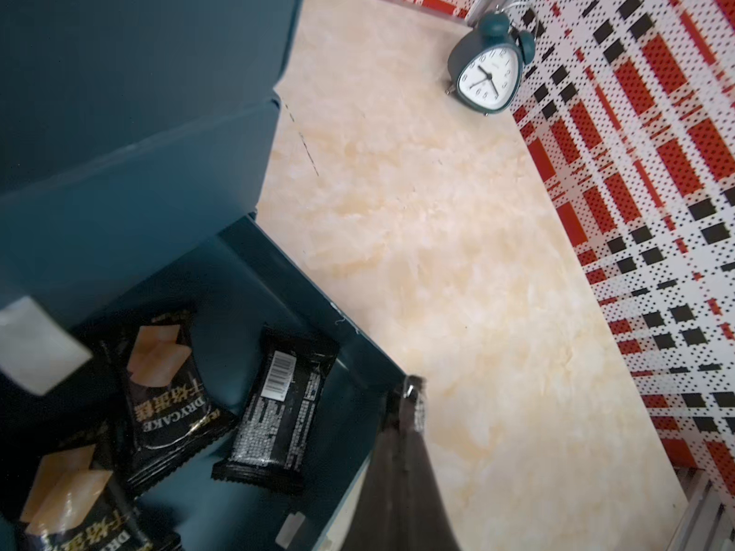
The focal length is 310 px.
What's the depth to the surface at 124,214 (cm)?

About 9.6 centimetres.

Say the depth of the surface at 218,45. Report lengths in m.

I'd estimate 0.074 metres.

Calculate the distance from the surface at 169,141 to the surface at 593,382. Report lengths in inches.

17.7 inches

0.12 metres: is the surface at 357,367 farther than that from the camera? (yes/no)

Yes.

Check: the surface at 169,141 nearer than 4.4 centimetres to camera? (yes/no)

No.

